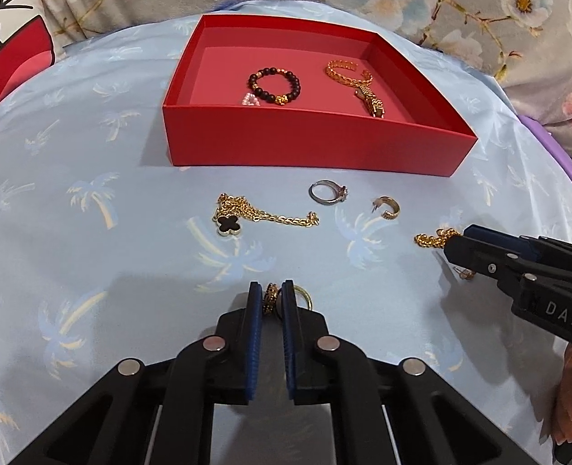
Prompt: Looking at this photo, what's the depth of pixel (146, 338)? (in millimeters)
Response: Approx. 107 millimeters

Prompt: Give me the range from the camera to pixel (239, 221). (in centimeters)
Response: Approx. 15.6 centimeters

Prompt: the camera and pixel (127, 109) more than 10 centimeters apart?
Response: Yes

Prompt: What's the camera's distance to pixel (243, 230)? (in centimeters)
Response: Approx. 15.2 centimeters

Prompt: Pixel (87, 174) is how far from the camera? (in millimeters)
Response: Approx. 158 millimeters

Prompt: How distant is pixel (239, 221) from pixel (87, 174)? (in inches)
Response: Approx. 4.7 inches

